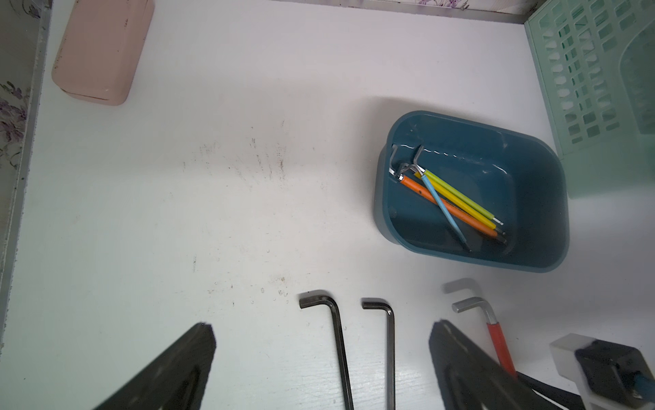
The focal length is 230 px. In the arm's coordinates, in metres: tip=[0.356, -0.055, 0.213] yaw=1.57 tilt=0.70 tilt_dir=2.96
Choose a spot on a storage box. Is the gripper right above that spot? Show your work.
Storage box: pixel (383, 213)
Where the gripper would land: (300, 280)
Error right in the image ≈ 0.091 m
Error up in the image ≈ 0.073 m
Image right, in the arm's axes = (cos(yaw), sin(yaw)) = (cos(1.57), sin(1.57)) = (0.001, 1.000)
Image up, in the arm's axes = (-sin(yaw), cos(yaw)) = (-1.000, 0.001)
Move = error right · image right + error up · image up = 0.091 · (0.001, 1.000) + 0.073 · (-1.000, 0.001) = (-0.073, 0.091) m
Goal = tip + move = (0.356, -0.055) + (-0.073, 0.091) = (0.283, 0.036) m
Distance to move = √((-0.073)² + 0.091²) = 0.117 m
Lined up (within 0.02 m)? 0.117 ≥ 0.02, so no
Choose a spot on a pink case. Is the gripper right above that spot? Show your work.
Pink case: pixel (99, 53)
Where the gripper would land: (300, 280)
Error right in the image ≈ -0.250 m
Error up in the image ≈ 0.257 m
Image right, in the arm's axes = (cos(yaw), sin(yaw)) = (cos(1.57), sin(1.57)) = (0.001, 1.000)
Image up, in the arm's axes = (-sin(yaw), cos(yaw)) = (-1.000, 0.001)
Move = error right · image right + error up · image up = -0.250 · (0.001, 1.000) + 0.257 · (-1.000, 0.001) = (-0.257, -0.250) m
Goal = tip + move = (0.356, -0.055) + (-0.257, -0.250) = (0.099, -0.305) m
Distance to move = √((-0.257)² + (-0.250)²) = 0.359 m
Lined up (within 0.02 m)? 0.359 ≥ 0.02, so no
